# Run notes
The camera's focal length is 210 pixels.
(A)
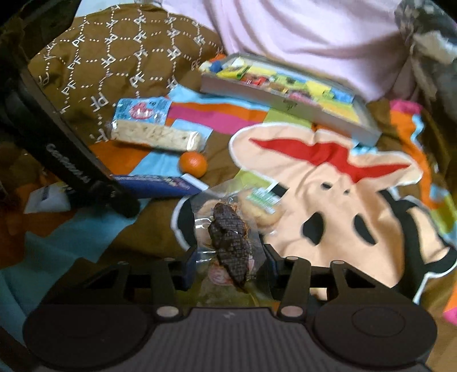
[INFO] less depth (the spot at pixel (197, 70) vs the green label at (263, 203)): The green label at (263, 203).
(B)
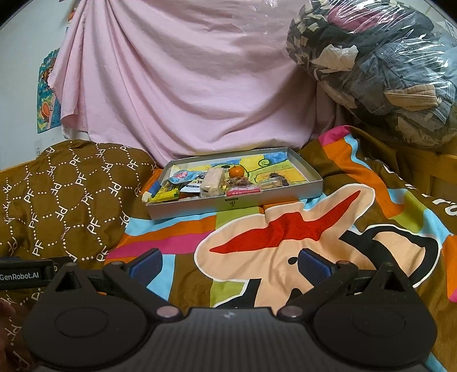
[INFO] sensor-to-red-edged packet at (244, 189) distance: 381 millimetres.
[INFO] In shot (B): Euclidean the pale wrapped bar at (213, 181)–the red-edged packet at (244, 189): 63 millimetres.
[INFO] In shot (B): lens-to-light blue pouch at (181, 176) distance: 451 millimetres.
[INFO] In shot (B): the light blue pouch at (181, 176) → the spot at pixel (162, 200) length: 76 millimetres.
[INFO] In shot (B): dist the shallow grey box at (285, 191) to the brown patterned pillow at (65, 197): 465 millimetres.
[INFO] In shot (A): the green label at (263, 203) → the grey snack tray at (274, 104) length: 214 millimetres.
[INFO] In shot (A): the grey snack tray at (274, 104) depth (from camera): 333 millimetres.
